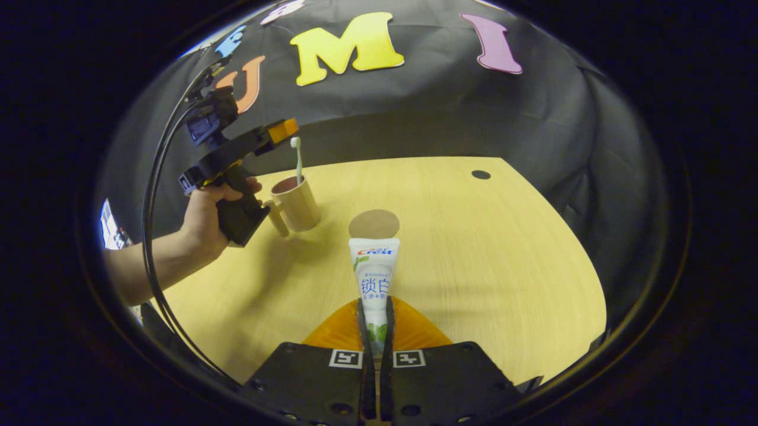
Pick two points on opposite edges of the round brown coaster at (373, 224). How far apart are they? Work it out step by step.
Physical size ~ 9.2 cm
Edge pixels: (349, 223), (399, 223)
Size in pixels = 399 - 349 = 50 px
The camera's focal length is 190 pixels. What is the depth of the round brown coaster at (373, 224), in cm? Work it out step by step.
Depth = focal length * physical size / size in pixels = 190 * 9.2 / 50 = 35.0 cm
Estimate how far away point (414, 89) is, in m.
0.393
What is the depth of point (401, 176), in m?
0.471
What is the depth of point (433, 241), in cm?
29.2
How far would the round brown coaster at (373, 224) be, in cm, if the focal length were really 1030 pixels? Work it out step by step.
Depth = focal length * physical size / size in pixels = 1030 * 9.2 / 50 = 189.5 cm
